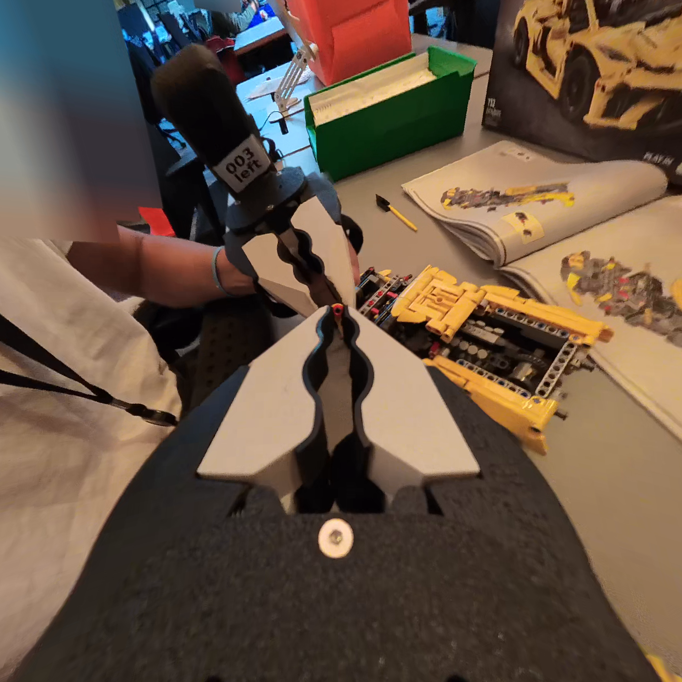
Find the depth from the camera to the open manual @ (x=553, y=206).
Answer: 31.6 centimetres
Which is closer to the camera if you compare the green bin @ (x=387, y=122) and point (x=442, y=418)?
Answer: point (x=442, y=418)
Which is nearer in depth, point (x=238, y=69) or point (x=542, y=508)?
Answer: point (x=542, y=508)
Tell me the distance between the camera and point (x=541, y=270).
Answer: 28.9 centimetres
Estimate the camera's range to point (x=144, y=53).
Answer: 321.0 centimetres
